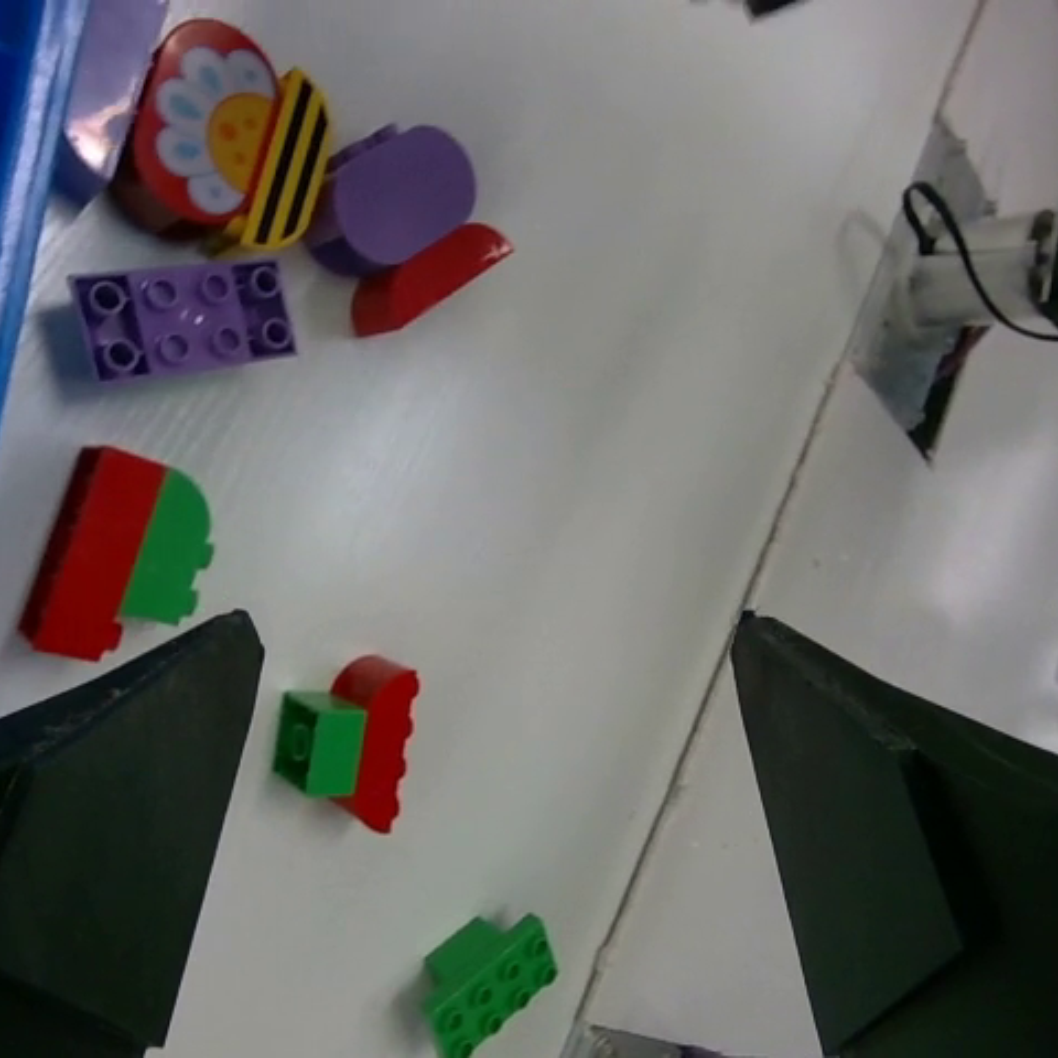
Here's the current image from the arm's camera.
Scanning the photo from top to bottom, do you reach the purple brick located at column 197, row 318 after the green brick located at column 318, row 728?
No

Starting a slow downward pan at the top of the picture, which would a viewer see before the other: the purple brick located at column 197, row 318 or the green brick located at column 318, row 728?
The purple brick

